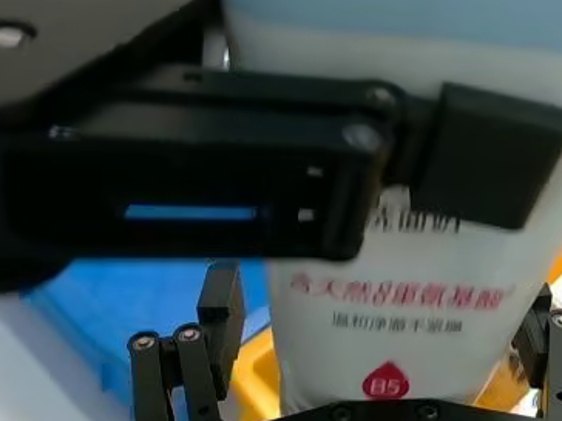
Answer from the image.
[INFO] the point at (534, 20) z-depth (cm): 6.5
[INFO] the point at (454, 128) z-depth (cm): 7.0
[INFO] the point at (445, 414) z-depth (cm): 11.5
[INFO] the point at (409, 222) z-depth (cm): 8.6
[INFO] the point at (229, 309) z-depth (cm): 16.4
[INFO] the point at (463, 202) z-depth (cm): 7.7
